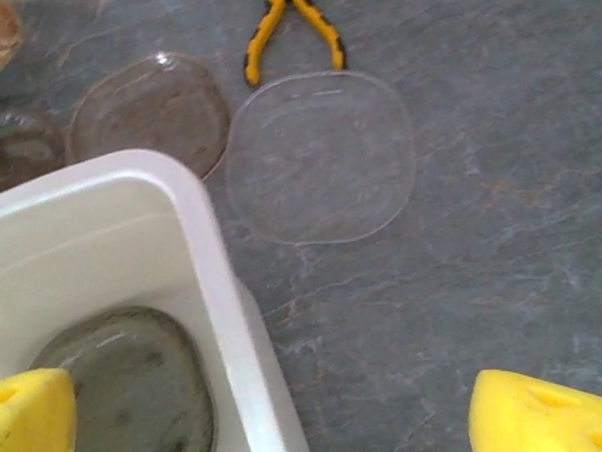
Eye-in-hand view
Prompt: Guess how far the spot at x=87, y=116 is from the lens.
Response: around 0.497 m

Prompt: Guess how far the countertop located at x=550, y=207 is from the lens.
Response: around 0.403 m

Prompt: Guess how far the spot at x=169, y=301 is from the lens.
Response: around 0.423 m

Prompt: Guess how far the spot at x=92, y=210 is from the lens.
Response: around 0.289 m

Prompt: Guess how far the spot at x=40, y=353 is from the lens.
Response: around 0.405 m

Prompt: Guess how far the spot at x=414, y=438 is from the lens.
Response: around 0.372 m

